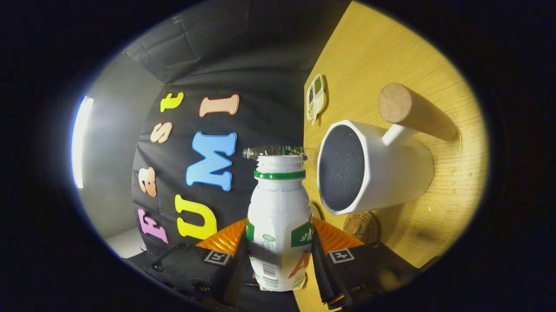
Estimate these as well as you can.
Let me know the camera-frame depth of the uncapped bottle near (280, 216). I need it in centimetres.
9.2 cm
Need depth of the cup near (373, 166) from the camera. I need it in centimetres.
6.0 cm
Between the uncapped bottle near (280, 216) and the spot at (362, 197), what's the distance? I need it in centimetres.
5.6 cm
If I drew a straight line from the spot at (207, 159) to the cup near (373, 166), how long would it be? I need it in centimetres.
77.3 cm
